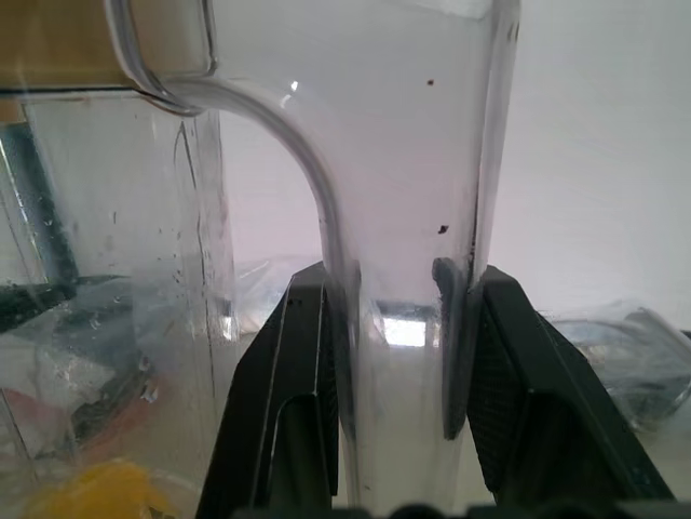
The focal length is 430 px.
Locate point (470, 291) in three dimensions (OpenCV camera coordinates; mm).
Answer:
(21, 5, 68)

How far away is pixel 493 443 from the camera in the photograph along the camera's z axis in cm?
7.0

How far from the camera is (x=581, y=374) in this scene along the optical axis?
0.208ft

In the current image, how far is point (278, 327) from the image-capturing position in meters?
0.07

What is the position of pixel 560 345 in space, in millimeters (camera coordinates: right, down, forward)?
(35, 14, 67)

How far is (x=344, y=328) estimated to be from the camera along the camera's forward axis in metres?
0.07

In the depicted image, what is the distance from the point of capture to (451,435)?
0.276ft

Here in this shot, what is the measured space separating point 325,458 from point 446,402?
0.03 metres

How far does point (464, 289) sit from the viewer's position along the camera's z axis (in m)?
0.07

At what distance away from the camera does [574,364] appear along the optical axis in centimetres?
6.5

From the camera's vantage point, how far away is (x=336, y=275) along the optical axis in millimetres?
75

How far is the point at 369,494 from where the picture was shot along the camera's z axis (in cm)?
8.7

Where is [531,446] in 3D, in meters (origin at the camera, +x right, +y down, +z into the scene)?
(0.029, 0.028, 0.064)
